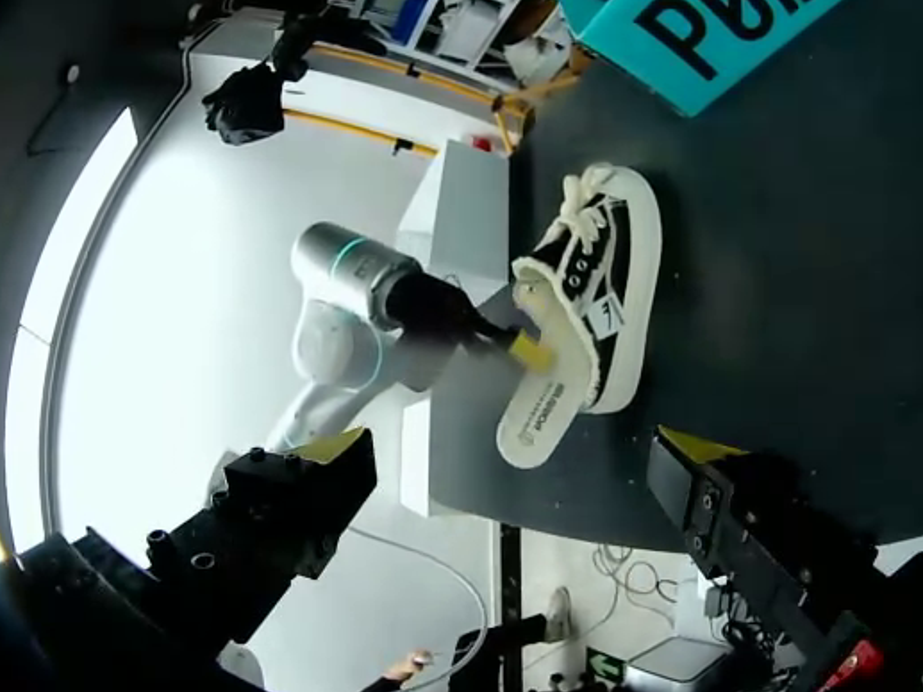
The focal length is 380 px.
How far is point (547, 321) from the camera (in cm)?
36.5
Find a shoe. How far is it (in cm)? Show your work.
Pixel: (593, 264)
Edge pixels: (514, 275), (652, 297)
Apparent size = √((652 - 514)² + (297 - 275)²) = 140 px
Physical size ≈ 13.4 cm
Depth = focal length × physical size / apparent size = 380 × 13.4 / 140 = 36.4 cm
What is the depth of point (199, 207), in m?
1.408
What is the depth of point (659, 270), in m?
0.348
